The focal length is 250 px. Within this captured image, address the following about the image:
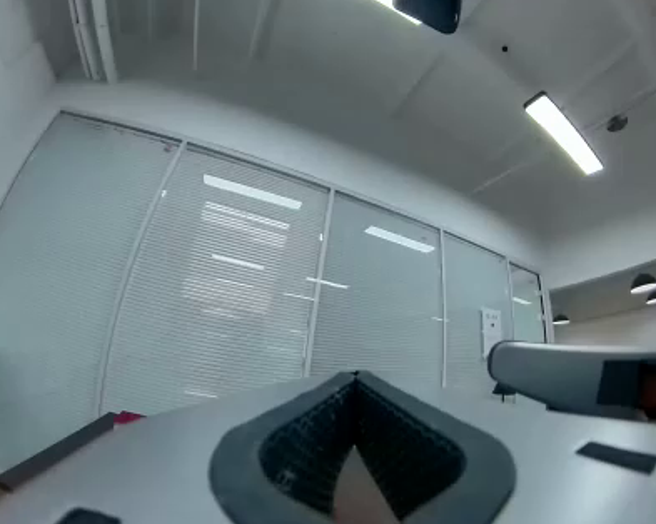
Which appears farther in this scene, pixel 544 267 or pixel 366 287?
pixel 544 267

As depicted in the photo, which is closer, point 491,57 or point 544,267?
point 491,57

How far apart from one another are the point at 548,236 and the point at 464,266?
83.58 inches

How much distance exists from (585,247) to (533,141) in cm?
159.4

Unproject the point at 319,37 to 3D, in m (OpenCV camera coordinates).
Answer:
(-0.118, -1.945, 1.742)

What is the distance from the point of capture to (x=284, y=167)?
5.373 ft

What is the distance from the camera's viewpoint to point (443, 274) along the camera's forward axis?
1.984m

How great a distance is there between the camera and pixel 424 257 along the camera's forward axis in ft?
6.396

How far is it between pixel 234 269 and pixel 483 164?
3.095 meters

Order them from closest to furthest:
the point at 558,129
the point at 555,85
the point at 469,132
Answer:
1. the point at 558,129
2. the point at 555,85
3. the point at 469,132

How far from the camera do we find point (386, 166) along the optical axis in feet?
6.764

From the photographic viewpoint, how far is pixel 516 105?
1.903 m

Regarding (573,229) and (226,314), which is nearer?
(226,314)

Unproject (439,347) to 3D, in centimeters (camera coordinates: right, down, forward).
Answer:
(85.0, 67.3, 177.3)

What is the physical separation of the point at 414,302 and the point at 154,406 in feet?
5.685

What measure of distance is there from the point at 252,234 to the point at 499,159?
9.919ft

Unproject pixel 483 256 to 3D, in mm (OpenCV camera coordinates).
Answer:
(1577, -52, 2282)

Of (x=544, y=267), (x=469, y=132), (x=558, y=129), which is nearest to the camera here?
(x=558, y=129)

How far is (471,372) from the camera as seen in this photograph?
6.021 ft

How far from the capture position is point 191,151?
1.450 meters

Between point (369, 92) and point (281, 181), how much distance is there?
1444 millimetres

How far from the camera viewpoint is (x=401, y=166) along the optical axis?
2143 mm

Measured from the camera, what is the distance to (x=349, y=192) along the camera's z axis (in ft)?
5.884
